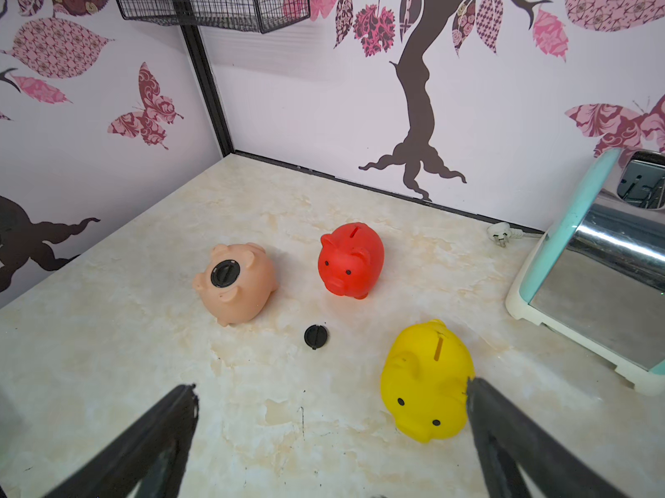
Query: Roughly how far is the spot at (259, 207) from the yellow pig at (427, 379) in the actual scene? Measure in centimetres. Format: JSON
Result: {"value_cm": 53.8}
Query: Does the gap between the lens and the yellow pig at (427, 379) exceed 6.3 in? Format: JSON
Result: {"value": true}
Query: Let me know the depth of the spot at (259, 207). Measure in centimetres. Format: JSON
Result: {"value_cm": 69.4}
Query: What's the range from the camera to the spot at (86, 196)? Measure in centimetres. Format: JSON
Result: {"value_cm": 61.5}
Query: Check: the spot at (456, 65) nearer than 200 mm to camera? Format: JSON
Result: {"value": false}
